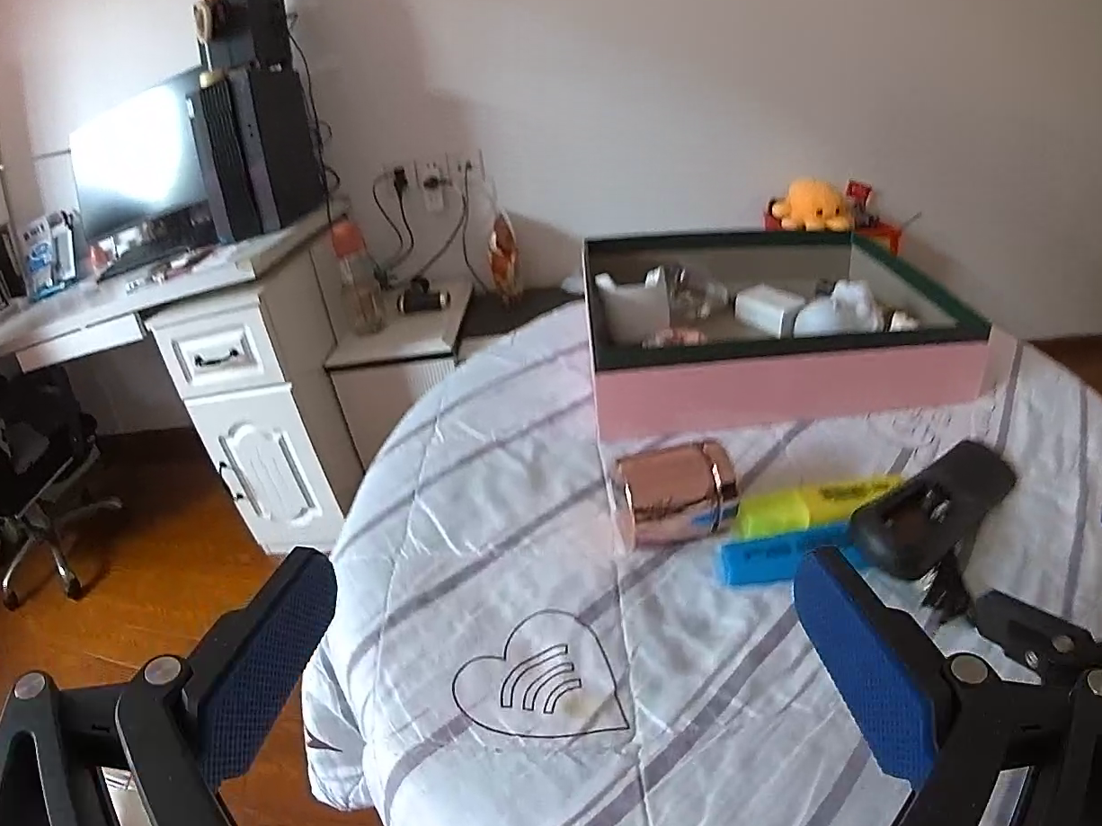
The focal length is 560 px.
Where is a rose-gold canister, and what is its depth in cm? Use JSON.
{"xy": [670, 495], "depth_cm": 23.7}
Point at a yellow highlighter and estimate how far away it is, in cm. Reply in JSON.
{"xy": [825, 503], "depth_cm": 24.3}
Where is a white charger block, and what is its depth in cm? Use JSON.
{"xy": [770, 308], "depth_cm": 41.1}
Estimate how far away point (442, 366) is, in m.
1.14
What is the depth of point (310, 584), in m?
0.09
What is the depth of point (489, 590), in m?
0.24
